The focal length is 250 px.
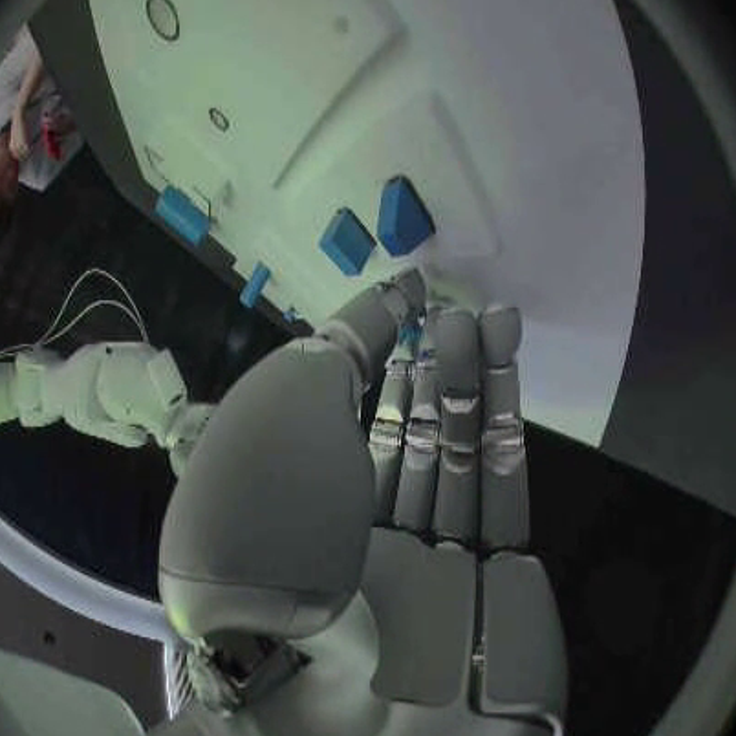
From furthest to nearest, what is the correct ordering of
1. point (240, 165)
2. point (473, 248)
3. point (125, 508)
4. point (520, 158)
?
point (125, 508), point (240, 165), point (473, 248), point (520, 158)

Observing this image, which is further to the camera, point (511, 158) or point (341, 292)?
point (341, 292)

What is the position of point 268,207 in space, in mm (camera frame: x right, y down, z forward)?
(-63, -85, 143)

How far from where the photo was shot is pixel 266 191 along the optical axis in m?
0.127

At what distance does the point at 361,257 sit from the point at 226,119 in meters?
0.087

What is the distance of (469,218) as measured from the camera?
0.246 feet

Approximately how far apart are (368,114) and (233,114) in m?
0.068

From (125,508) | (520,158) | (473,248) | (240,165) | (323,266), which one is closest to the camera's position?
(520,158)

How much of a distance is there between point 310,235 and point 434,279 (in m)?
0.080

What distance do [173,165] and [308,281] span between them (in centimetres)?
13.5

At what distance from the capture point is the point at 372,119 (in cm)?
6.7

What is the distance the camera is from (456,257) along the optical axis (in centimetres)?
10.0

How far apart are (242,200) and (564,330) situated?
0.669 feet

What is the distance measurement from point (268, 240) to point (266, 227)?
17mm

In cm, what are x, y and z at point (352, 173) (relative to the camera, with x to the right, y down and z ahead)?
(-0.5, -6.2, 8.8)

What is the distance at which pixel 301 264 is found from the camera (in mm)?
189

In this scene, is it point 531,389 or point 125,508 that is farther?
point 125,508

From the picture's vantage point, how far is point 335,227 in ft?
0.334

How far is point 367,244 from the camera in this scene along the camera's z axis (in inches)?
4.33

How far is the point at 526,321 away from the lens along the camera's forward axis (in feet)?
0.339

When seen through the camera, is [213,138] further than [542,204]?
Yes

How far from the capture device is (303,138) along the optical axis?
82 millimetres

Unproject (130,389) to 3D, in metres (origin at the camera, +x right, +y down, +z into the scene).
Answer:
(-0.276, 0.017, 0.210)
